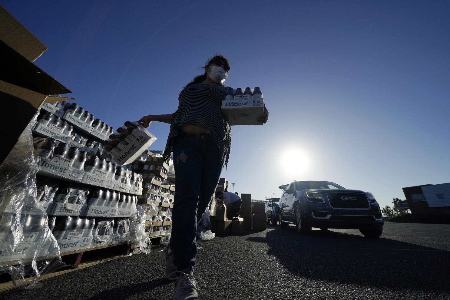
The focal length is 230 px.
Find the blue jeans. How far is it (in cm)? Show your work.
Position in the image: (192, 191)
Endpoints: (181, 269), (200, 134)
Size in the image = sqrt((200 - 181)^2 + (269 - 134)^2) = 136 px
Real size: about 99.4 cm
Depth = focal length * real size / size in the image = 230 * 99.4 / 136 = 168.1 cm
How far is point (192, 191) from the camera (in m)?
1.600
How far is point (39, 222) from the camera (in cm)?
167.9
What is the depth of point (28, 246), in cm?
159.1
